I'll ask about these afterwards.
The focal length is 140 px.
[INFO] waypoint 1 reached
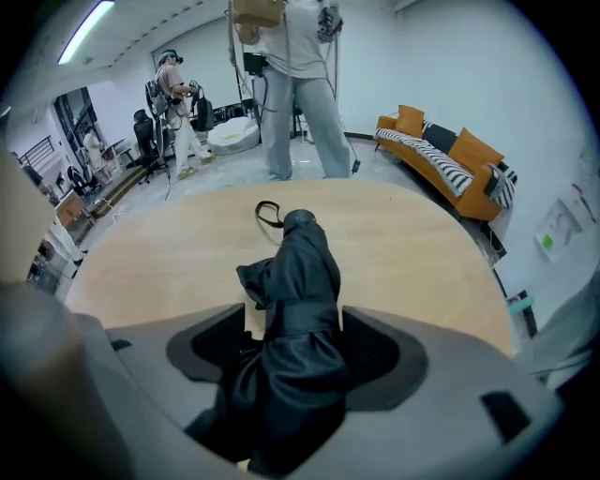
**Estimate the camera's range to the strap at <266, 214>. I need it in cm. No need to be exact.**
Close to 22 cm.

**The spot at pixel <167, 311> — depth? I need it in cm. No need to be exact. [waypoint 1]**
13 cm or so.

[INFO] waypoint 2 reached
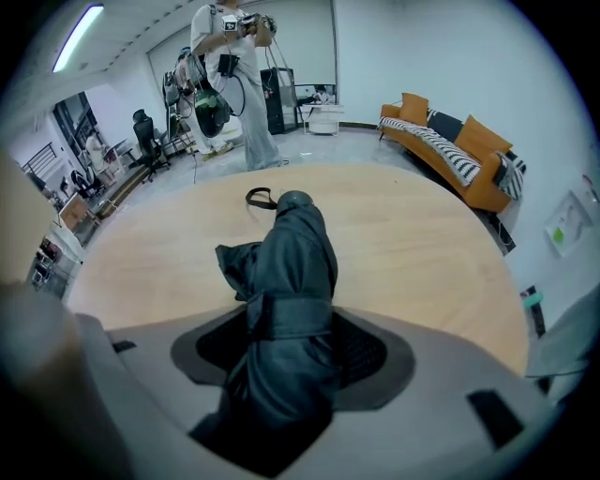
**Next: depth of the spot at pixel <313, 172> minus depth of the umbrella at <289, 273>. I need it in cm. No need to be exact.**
My estimate is 14 cm.

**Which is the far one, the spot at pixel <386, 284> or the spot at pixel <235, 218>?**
The spot at pixel <235, 218>.

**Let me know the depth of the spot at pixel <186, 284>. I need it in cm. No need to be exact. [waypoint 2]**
It's about 13 cm away.

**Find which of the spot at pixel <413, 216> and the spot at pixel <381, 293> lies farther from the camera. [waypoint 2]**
That's the spot at pixel <413, 216>.

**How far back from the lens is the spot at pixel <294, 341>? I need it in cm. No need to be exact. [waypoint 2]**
Depth: 7 cm.

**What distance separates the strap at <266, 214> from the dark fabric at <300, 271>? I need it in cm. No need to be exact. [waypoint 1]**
Close to 15 cm.

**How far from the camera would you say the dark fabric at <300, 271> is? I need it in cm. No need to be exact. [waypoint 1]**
9 cm from the camera.

